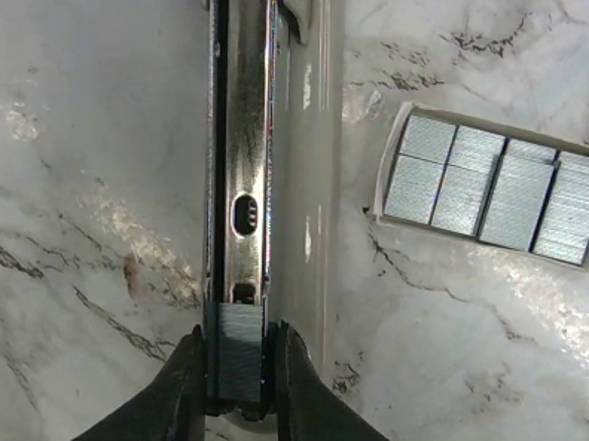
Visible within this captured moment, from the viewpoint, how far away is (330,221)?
162 millimetres

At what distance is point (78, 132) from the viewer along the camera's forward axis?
16.5 cm

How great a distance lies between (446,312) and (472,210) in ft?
0.096

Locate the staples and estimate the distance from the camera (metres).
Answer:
[501, 183], 0.150 metres

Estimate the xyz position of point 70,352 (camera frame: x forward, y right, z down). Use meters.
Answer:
(0.168, -0.067, 0.039)

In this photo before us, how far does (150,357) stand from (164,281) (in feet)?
0.075

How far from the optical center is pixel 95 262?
0.546ft

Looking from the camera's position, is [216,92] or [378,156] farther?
[378,156]

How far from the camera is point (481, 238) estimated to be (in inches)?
5.99

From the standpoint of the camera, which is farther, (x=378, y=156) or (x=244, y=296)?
(x=378, y=156)

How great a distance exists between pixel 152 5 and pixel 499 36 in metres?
0.093

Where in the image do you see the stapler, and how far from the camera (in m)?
(238,138), 0.138 m

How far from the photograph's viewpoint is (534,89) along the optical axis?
0.520ft

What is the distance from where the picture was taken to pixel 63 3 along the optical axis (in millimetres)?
164

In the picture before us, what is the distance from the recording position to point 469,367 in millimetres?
162

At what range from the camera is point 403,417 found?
0.163m

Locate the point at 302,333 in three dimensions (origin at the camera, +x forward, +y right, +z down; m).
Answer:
(0.162, 0.002, 0.032)
